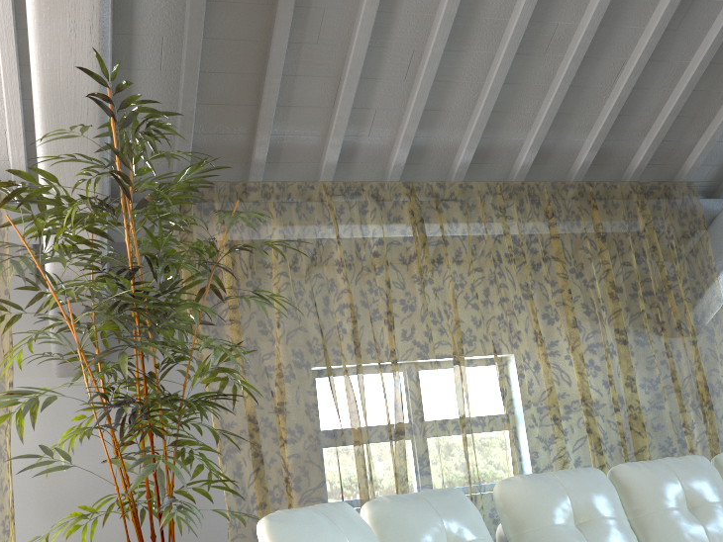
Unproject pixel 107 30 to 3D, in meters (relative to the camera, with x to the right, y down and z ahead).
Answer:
(-1.04, -0.98, 3.60)

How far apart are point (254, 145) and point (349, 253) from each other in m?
6.01

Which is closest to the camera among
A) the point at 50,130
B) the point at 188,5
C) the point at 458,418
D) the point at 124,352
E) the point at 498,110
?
the point at 124,352

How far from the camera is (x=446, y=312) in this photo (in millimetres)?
9842

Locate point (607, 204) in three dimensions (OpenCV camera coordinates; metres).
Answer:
(2.94, -0.80, 10.56)

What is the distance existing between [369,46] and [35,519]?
3268 mm

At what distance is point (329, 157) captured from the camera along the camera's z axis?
511 centimetres

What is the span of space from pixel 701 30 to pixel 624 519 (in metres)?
3.23

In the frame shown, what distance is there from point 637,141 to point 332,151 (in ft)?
6.78

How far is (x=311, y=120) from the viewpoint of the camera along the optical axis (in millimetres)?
4947

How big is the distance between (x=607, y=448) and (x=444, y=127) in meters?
6.20

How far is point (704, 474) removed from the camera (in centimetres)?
327

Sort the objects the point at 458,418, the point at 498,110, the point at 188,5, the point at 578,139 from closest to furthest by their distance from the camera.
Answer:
the point at 188,5, the point at 498,110, the point at 578,139, the point at 458,418

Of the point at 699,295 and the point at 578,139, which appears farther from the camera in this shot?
the point at 699,295

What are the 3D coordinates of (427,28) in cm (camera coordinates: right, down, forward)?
(35, -128, 466)

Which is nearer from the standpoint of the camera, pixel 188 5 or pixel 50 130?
pixel 50 130

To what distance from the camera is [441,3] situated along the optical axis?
4.54 m

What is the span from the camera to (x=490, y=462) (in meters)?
10.1

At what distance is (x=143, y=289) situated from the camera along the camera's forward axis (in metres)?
3.01

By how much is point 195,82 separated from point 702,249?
8.12 meters

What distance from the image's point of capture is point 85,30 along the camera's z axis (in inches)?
140

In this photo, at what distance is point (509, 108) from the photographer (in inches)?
206

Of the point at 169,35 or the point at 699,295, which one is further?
the point at 699,295
